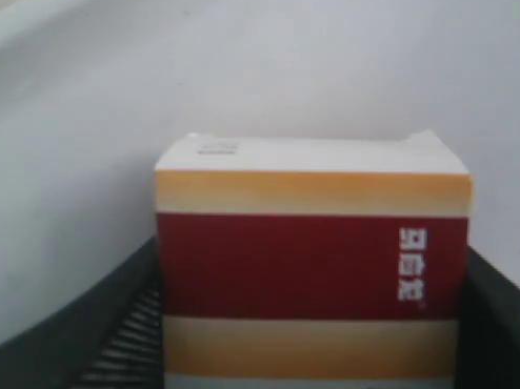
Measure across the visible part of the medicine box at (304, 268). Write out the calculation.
True size ≈ 5.5 cm
Endpoints: (161, 268), (463, 268)
Apparent size = 463 − 161 = 302 px
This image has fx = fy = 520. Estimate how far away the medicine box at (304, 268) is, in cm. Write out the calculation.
Depth = focal length × true size / apparent size = 520 × 5.5 / 302 = 9.5 cm
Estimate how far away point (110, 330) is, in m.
0.07
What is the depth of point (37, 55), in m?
0.12
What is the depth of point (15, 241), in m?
0.13
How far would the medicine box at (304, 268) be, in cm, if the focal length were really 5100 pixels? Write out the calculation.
Depth = focal length × true size / apparent size = 5100 × 5.5 / 302 = 92.9 cm
